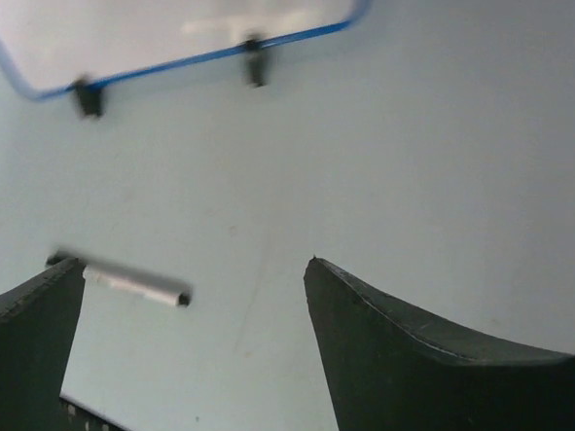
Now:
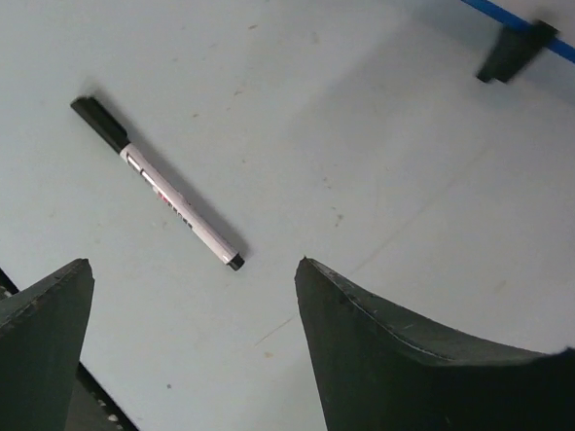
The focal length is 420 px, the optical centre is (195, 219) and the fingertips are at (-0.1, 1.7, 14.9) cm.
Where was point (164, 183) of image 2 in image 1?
[115, 276]
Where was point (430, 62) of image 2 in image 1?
[220, 100]
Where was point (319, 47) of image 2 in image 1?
[156, 139]
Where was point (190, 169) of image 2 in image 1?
[126, 258]
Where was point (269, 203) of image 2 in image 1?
[182, 248]
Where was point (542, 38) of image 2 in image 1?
[254, 47]
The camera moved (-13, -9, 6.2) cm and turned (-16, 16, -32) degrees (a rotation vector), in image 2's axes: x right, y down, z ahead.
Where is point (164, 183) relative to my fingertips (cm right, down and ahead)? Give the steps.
Match in image 1: (115, 276)
Lens distortion: small
With the camera's turn undone = (115, 276) rotated by (16, -16, 32) degrees = (-1, 70)
Disparity in x = -1 - 164 = -165 px
Pixels from centre = -1 - 195 = -196 px
Depth = (focal length · move right - pixels from centre · move ahead) / disparity = (420 · (-13) - (-196) · 6.2) / (-165) = (-5460 - (-1215.2)) / (-165) = -4244.8 / (-165) = 25.7 cm
Right of the camera = (x - centre x) · depth / focal length = (164 - 195) · 25.7 / 420 = -1.9 cm
Down from the camera = (y - centre y) · depth / focal length = (183 - 219) · 25.7 / 420 = -2.2 cm
From the fingertips = (right, down, depth) - fingertips = (-1.9, -2.2, 25.7) - (-0.1, 1.7, 14.9) = (-1.8, -3.9, 10.8) cm
Between the fingers? no
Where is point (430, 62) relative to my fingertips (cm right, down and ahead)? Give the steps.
Match in image 1: (220, 100)
Lens distortion: small
With the camera's turn undone = (220, 100) rotated by (16, -16, 32) degrees = (205, -32)
Disparity in x = 205 - 430 = -225 px
Pixels from centre = 205 - 195 = 10 px
Depth = (focal length · move right - pixels from centre · move ahead) / disparity = (420 · (-13) - 10 · 6.2) / (-225) = (-5460 - 62) / (-225) = -5522 / (-225) = 24.5 cm
Right of the camera ≈ 13.9 cm
Down from the camera ≈ -9.3 cm
From the fingertips = (right, down, depth) - fingertips = (13.9, -9.3, 24.5) - (-0.1, 1.7, 14.9) = (14.0, -11.0, 9.6) cm
Between the fingers? no
